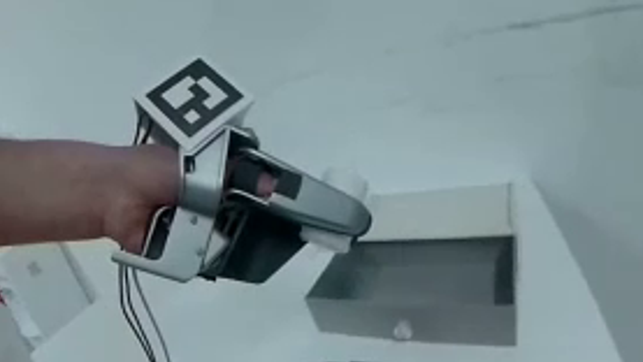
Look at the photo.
Say the depth of the grey box. In inches, please. Round it.
14
Compute the real length of the grey box. In inches, please. Round it.
8
